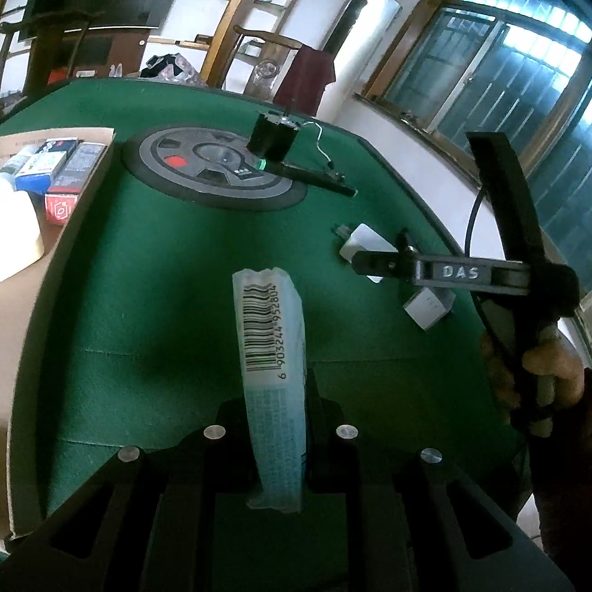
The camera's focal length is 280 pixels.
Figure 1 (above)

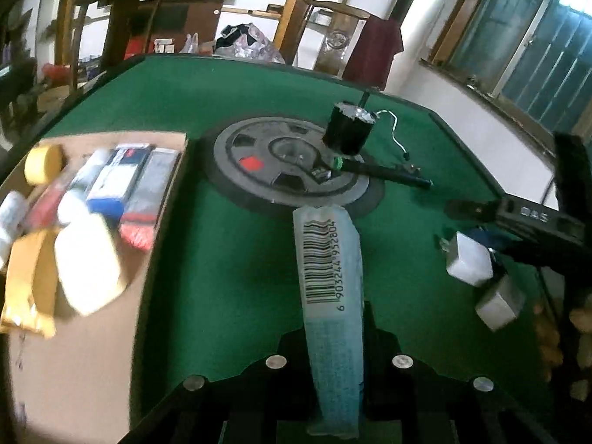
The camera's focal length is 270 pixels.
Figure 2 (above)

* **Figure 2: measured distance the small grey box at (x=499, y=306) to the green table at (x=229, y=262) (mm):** 237
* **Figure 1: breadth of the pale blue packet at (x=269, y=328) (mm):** 18
